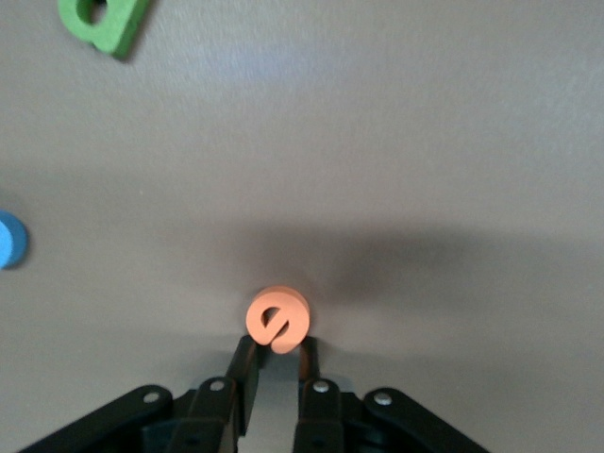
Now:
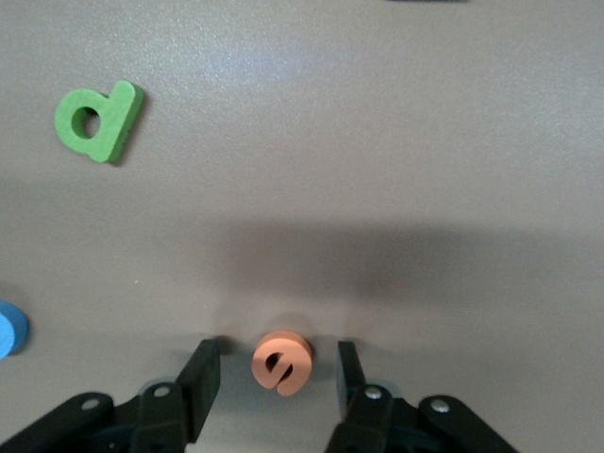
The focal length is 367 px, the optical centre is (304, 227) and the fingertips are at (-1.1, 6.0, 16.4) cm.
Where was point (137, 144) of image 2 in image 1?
[146, 44]
